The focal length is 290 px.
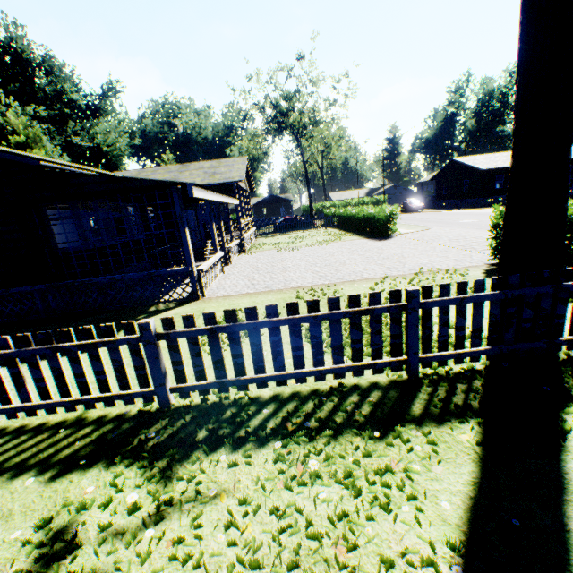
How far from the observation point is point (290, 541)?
2.22 metres

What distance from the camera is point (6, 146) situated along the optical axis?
30.9 metres

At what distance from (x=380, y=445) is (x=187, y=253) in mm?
7643

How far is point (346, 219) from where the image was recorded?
30547mm

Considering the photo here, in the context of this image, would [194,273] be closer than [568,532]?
No

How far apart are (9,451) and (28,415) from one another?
0.60 meters

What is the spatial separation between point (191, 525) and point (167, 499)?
1.16ft

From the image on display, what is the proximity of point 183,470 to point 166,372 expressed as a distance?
1345 mm

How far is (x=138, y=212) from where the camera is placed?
1287 cm

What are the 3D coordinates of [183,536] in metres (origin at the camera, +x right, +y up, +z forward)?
(-0.84, -2.05, 2.34)

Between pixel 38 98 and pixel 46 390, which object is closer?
pixel 46 390

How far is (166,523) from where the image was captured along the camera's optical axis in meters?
2.47

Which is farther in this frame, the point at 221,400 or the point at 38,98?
the point at 38,98

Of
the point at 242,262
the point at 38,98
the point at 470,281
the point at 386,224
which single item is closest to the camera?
the point at 470,281

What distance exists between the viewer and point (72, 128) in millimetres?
41969

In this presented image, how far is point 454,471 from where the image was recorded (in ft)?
8.60

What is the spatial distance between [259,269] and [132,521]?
10.8 metres

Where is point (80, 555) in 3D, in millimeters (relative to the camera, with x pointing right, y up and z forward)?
(-1646, -2146, 2285)

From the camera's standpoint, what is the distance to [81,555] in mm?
2258

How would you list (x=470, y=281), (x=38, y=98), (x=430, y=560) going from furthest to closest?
(x=38, y=98) > (x=470, y=281) > (x=430, y=560)

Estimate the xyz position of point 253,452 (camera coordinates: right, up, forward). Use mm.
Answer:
(-352, -1791, 3090)

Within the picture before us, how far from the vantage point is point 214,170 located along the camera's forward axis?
19.6 metres

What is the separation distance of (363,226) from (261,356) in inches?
833
